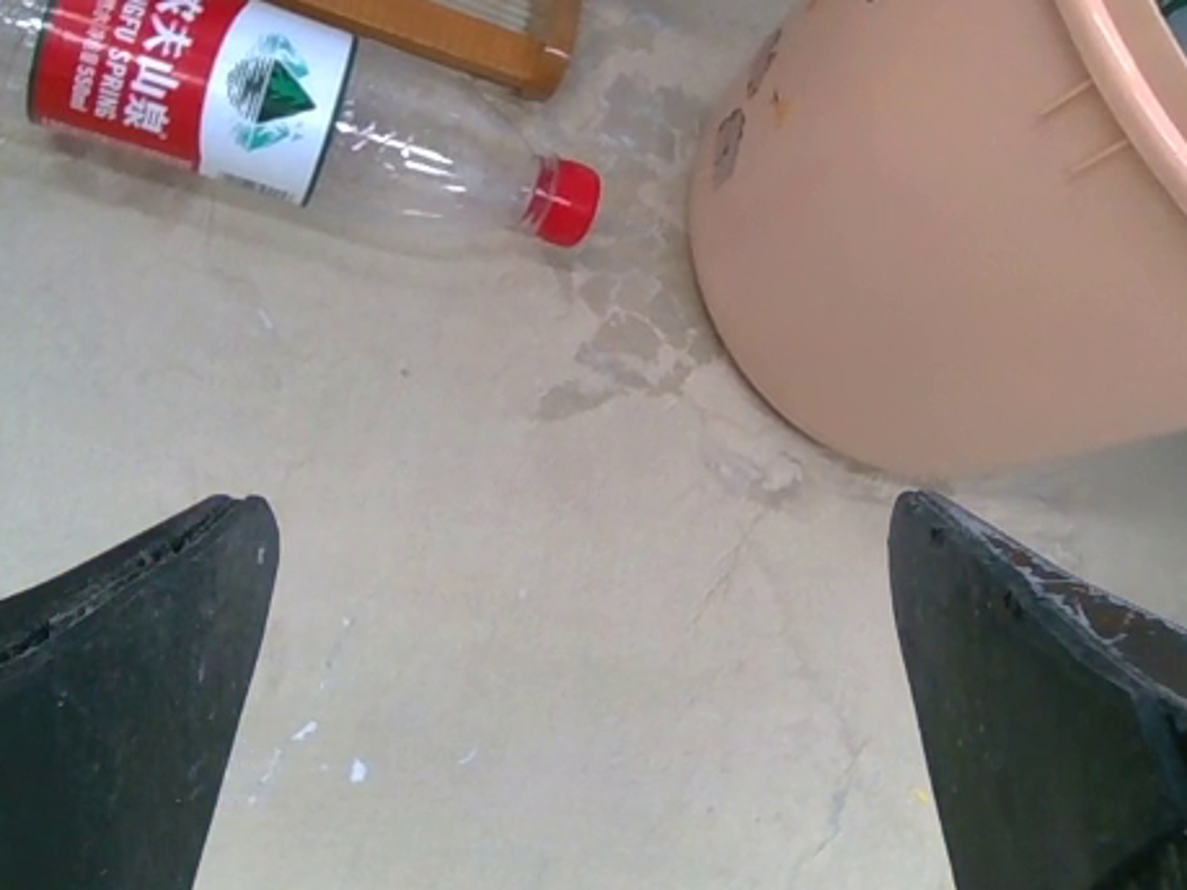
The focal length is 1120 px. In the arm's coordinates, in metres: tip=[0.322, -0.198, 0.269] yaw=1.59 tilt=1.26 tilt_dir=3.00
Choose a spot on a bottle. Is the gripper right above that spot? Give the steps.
Bottle: pixel (135, 55)
Spot straight below the gripper: (264, 668)
Gap right in the picture: about -0.071 m
Gap up in the picture: about 0.174 m
Picture right, in the arm's axes = (cos(yaw), sin(yaw)) = (cos(1.59), sin(1.59)) = (-0.019, 1.000)
Picture up, in the arm's axes = (-sin(yaw), cos(yaw)) = (-1.000, -0.019)
Move = gap right * picture right + gap up * picture up = -0.071 * (-0.019, 1.000) + 0.174 * (-1.000, -0.019) = (-0.173, -0.074) m
New position = tip + move = (0.322, -0.198) + (-0.173, -0.074) = (0.149, -0.272) m
Distance to move = sqrt((-0.173)^2 + (-0.074)^2) = 0.188 m
Lined up (within 0.02 m)? 0.188 >= 0.02, so no
